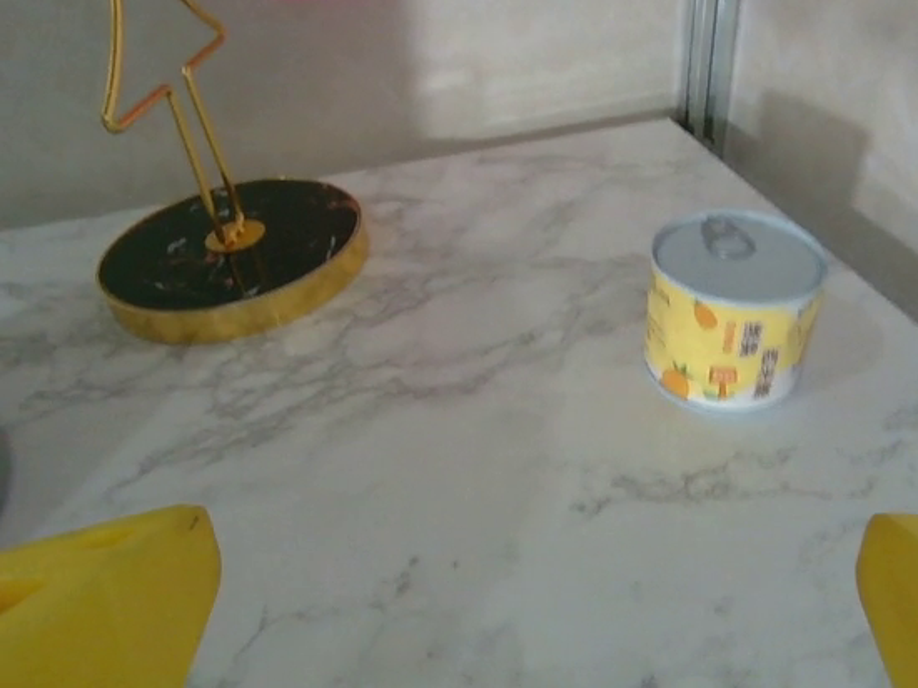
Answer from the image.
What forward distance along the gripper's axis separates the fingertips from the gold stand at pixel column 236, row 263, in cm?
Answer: 27.7 cm
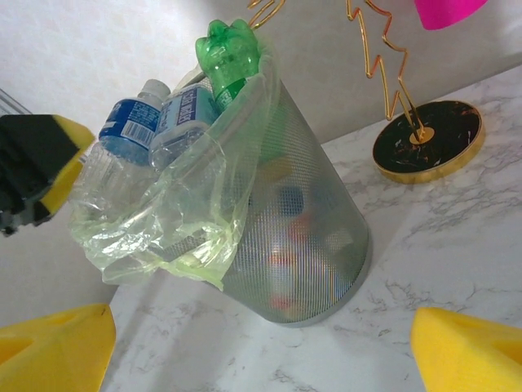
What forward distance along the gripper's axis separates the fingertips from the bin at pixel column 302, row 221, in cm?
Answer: 20.8 cm
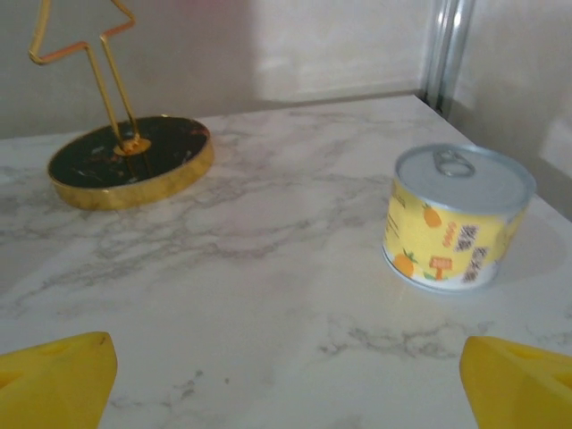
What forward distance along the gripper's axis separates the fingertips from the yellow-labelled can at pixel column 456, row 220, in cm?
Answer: 9.3 cm
